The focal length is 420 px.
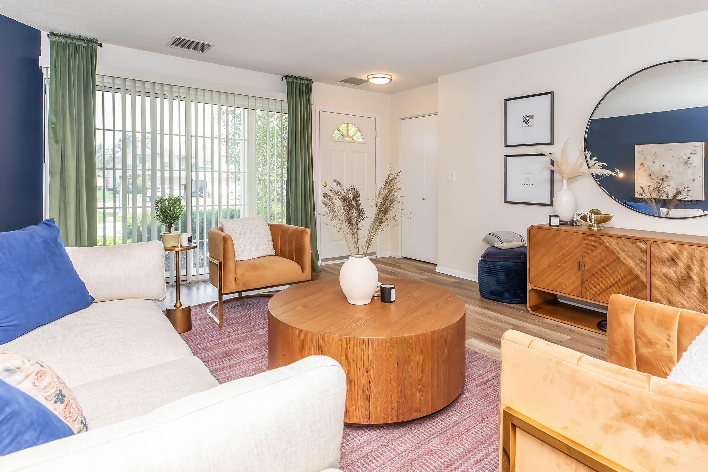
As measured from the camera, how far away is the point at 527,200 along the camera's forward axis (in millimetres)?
4383

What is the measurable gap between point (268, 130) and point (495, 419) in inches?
172

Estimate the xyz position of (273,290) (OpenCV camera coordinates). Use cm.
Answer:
(-88, 59, 449)

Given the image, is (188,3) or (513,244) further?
(513,244)

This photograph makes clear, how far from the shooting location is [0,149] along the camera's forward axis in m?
3.48

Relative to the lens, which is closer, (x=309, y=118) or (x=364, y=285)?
(x=364, y=285)

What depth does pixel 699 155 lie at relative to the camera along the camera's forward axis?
125 inches

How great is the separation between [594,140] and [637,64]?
67cm

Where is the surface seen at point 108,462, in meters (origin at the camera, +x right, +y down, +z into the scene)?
(-0.35, 0.32, 0.58)

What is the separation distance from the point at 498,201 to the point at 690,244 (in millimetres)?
2084

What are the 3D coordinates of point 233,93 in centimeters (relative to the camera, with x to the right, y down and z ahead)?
(-143, -170, 495)

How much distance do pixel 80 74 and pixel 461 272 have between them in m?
4.56

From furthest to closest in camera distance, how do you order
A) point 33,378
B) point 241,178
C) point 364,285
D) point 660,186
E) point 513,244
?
point 241,178
point 513,244
point 660,186
point 364,285
point 33,378

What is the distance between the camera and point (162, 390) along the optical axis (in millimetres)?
1358

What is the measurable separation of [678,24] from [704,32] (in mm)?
213

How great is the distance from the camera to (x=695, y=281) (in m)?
2.72

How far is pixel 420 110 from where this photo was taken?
5930 millimetres

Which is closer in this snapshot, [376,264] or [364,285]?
[364,285]

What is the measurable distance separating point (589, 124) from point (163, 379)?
13.0 ft

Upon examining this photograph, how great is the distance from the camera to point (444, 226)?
5340mm

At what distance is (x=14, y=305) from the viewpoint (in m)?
1.71

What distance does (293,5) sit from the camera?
3135 mm

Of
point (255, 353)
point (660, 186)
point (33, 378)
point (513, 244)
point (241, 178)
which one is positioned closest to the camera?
point (33, 378)
